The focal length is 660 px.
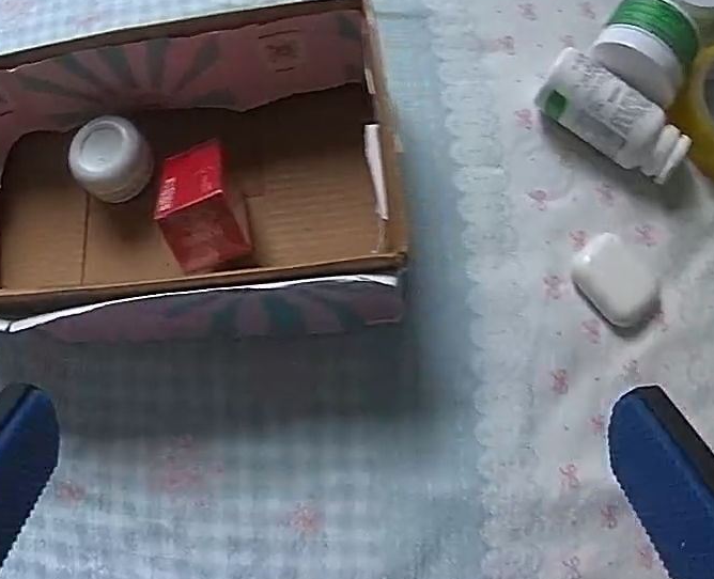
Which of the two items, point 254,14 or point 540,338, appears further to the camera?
point 540,338

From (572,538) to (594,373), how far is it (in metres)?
0.104

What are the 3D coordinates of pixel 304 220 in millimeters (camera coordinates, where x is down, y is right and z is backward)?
(-45, -35, -433)

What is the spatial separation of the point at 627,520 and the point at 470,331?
0.159 meters

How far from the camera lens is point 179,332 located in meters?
0.405

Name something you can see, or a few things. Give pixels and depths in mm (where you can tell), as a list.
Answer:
- red carton (202,205): 343 mm
- bottles (616,110): 386 mm
- box (156,171)

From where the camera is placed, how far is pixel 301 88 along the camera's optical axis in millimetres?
439

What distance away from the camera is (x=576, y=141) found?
42.8 centimetres

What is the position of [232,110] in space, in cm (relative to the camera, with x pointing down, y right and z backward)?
(-12.7, -8.9, -45.2)

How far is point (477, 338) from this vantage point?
0.406 m

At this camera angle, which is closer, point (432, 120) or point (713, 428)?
point (713, 428)

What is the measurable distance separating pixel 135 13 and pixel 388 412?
376mm

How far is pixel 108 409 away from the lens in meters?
0.417

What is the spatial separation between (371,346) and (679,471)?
32.5 centimetres

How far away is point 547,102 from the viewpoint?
0.409m

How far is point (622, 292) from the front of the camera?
0.387 metres

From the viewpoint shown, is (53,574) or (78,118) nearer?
(53,574)

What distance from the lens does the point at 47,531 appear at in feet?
1.299
